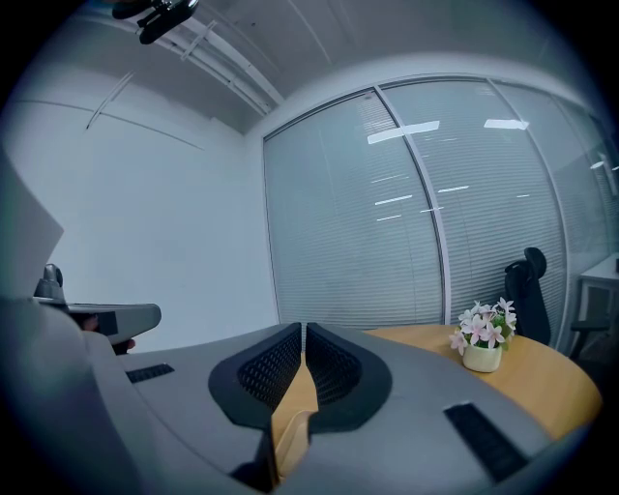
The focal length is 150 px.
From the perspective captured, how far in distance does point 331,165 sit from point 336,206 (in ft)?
0.906

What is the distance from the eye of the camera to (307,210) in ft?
2.990

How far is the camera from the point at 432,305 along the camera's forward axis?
58.7cm

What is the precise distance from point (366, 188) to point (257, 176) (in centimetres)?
83.9

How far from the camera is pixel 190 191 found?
747 mm

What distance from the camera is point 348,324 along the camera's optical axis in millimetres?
776

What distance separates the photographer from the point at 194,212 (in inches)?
30.18

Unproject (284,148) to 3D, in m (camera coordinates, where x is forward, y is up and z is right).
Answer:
(1.008, 0.788, -0.198)

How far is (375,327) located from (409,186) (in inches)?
30.85

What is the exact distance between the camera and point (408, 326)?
0.608 meters

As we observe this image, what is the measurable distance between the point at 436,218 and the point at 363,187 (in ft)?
1.385

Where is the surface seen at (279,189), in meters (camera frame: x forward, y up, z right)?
(1.014, 0.430, -0.227)

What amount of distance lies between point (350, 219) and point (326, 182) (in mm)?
289

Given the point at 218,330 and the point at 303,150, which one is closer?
the point at 218,330

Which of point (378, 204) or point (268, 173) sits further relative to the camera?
point (268, 173)

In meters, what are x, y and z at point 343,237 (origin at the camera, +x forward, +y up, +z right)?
(0.808, 0.064, 0.190)

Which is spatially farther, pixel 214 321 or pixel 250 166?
pixel 250 166

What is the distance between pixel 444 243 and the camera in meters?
0.560

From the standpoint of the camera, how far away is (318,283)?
868 millimetres

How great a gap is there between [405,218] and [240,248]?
42.61 inches

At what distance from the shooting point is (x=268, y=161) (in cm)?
107.3

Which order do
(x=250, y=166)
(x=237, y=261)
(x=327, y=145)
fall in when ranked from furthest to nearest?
(x=250, y=166)
(x=237, y=261)
(x=327, y=145)

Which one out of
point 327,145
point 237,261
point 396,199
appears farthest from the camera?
point 237,261
